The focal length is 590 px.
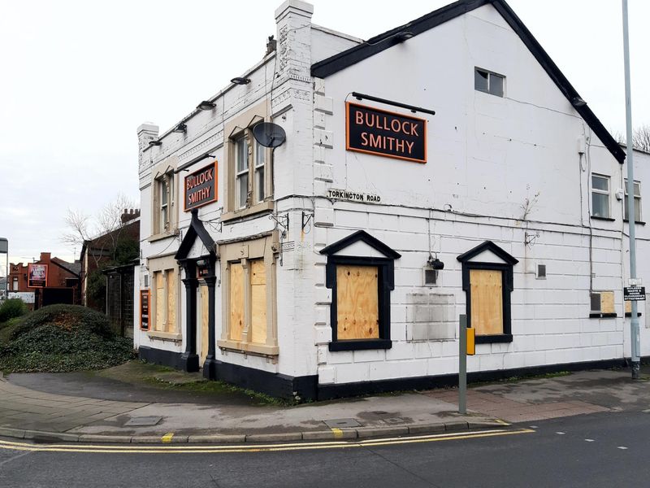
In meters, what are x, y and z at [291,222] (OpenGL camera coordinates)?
(-0.71, 0.45, -12.34)

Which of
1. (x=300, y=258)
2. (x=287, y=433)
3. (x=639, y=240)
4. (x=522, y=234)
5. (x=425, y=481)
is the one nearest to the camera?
(x=425, y=481)

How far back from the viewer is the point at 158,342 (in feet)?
64.8

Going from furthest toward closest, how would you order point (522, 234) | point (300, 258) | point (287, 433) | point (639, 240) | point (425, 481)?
point (639, 240), point (522, 234), point (300, 258), point (287, 433), point (425, 481)

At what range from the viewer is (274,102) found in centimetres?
1320

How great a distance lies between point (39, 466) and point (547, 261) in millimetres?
13424

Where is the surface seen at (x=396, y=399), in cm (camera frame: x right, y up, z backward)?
(150, -325, -1226)

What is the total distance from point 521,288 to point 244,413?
847cm

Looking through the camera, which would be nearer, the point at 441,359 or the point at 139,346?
the point at 441,359

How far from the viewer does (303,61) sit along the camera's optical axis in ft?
41.1

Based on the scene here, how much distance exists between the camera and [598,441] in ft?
30.2

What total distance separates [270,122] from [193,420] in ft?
21.5

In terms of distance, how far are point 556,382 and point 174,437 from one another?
9.91m

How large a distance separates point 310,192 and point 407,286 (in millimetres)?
3284

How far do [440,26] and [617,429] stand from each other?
32.9 ft

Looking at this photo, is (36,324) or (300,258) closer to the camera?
(300,258)

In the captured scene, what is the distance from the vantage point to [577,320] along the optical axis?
16906 mm

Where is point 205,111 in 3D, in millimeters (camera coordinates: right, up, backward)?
(-3484, 3839, -17078)

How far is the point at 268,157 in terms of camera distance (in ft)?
44.2

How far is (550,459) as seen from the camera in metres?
8.09

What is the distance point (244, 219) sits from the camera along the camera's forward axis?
14.3 m

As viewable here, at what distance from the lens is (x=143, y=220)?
2172cm

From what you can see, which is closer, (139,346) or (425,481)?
(425,481)
